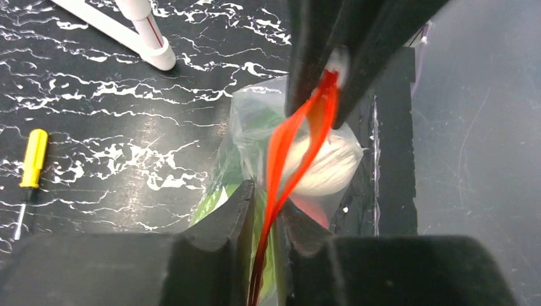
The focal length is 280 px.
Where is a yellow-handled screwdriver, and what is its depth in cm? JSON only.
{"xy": [36, 146], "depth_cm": 37.3}
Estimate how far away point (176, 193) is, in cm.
37.2
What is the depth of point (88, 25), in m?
0.448
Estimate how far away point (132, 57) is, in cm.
43.1
